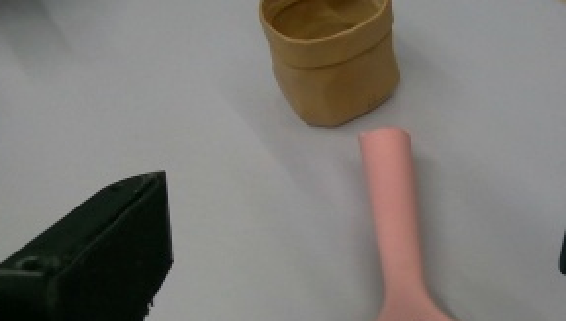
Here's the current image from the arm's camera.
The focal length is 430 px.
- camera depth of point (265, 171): 11.0 in
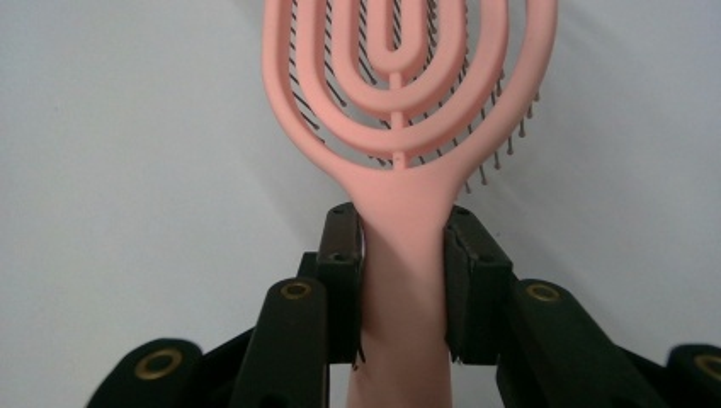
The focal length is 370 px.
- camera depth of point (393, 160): 3.5 in
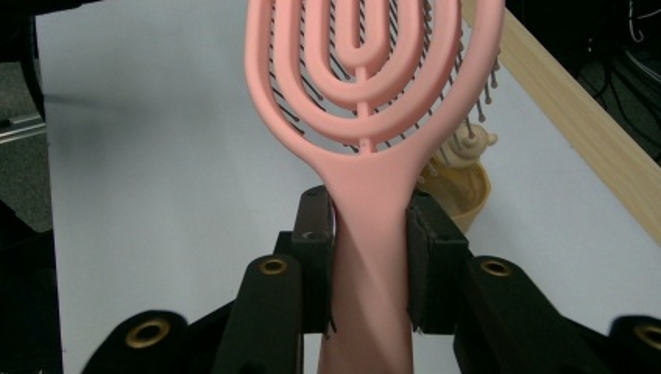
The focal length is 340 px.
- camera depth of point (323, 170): 3.6 in
